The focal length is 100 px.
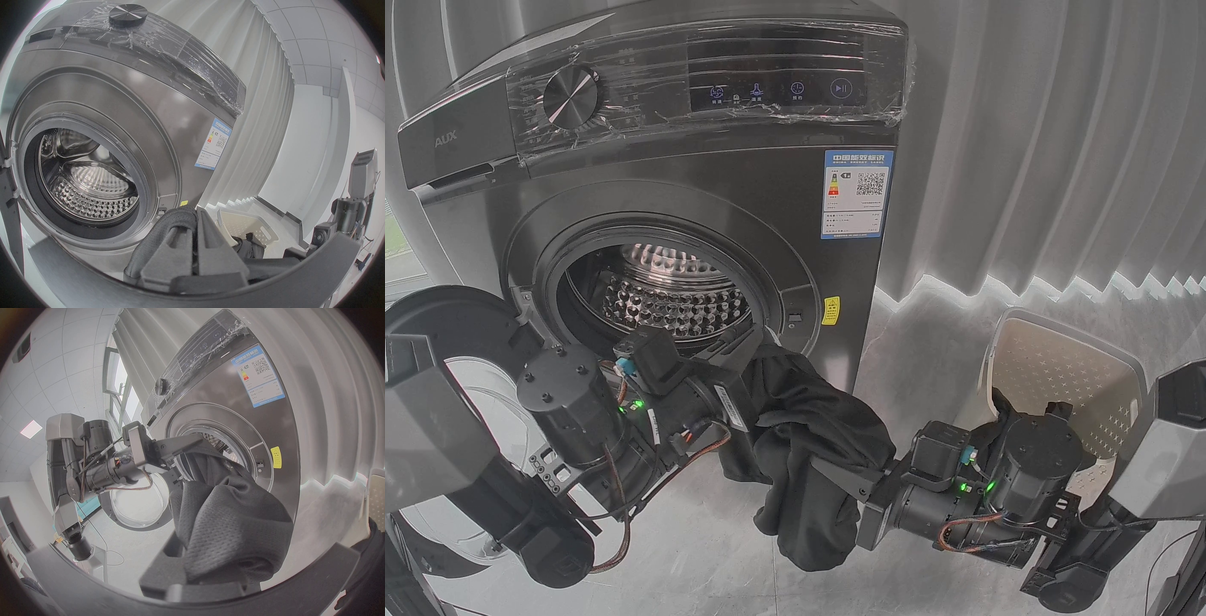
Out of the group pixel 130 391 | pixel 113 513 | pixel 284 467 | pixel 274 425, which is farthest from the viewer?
pixel 130 391

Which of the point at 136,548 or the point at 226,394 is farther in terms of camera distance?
the point at 136,548

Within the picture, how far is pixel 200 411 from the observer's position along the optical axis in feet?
0.900

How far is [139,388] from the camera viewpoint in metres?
0.982

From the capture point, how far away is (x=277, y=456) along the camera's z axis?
194 millimetres

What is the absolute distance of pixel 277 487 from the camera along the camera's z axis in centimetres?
22.6

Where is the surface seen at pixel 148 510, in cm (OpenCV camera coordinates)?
(-21.9, 24.6, 46.8)

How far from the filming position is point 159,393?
0.300 metres

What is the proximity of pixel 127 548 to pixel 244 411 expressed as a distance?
1.270m

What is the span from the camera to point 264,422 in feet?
0.593

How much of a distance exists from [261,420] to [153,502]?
1.716 feet

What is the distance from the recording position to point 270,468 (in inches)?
8.68

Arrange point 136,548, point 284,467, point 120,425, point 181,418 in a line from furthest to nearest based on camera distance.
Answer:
point 120,425
point 136,548
point 181,418
point 284,467

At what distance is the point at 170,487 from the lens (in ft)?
1.691

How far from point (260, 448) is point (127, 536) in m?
1.329

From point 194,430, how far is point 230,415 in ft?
0.435

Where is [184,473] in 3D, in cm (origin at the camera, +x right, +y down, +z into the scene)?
(-4.1, 5.9, 52.9)

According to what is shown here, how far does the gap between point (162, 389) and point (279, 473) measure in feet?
1.346

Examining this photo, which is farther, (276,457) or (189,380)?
(189,380)

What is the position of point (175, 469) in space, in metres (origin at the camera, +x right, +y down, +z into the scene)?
(-0.087, 0.040, 0.526)

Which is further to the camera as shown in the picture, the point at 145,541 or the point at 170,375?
the point at 145,541

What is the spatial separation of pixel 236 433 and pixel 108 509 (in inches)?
25.37

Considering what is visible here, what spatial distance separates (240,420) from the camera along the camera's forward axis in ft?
0.713
